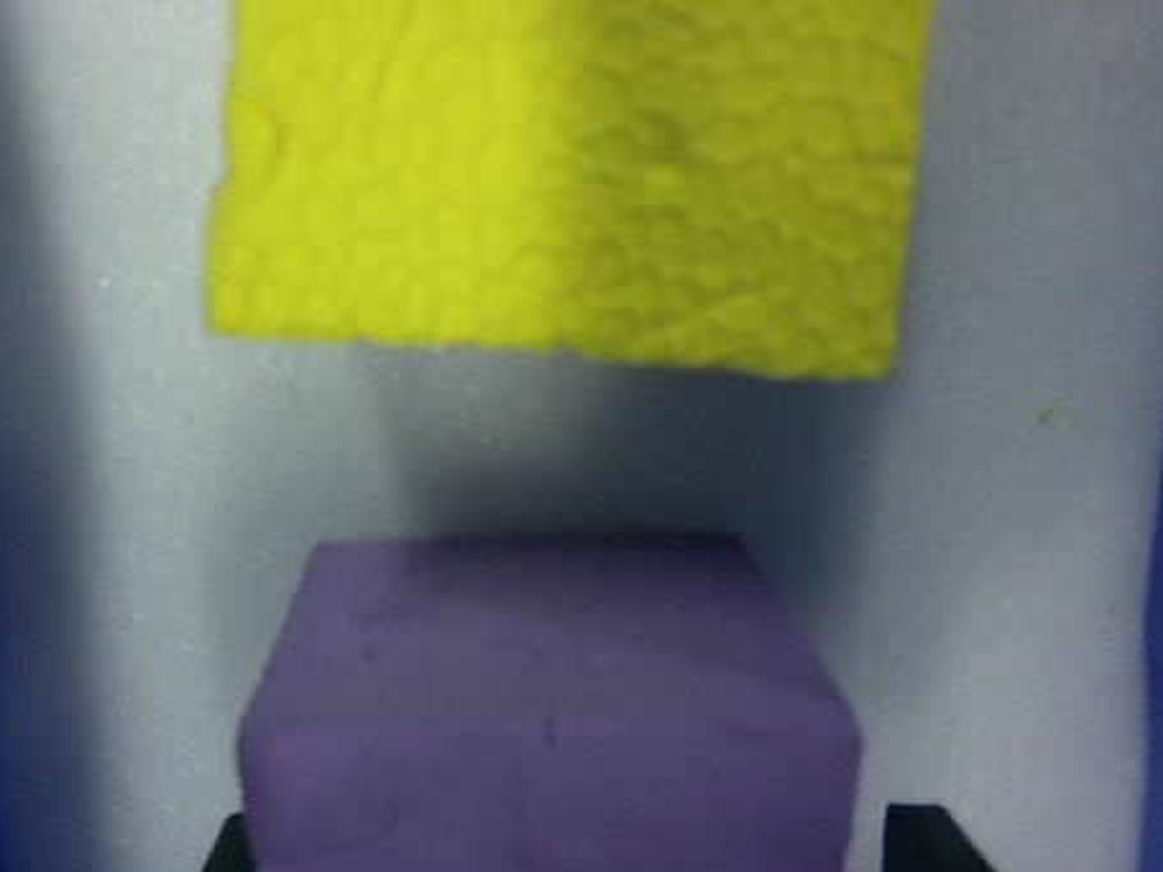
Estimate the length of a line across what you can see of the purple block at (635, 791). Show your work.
Actual span ≈ 6.3 cm
Opposite edges: (246, 791), (852, 791)
Apparent span = 852 − 246 = 606 px
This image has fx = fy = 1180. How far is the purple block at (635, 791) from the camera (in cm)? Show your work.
Distance from the camera = focal length × actual span ÷ apparent span = 1180 × 6.3 ÷ 606 = 12.3 cm
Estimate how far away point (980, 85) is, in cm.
15.7
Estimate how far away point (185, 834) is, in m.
0.184
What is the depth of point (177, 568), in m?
0.174
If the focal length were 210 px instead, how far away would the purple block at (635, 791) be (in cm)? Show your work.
Distance from the camera = focal length × actual span ÷ apparent span = 210 × 6.3 ÷ 606 = 2.2 cm
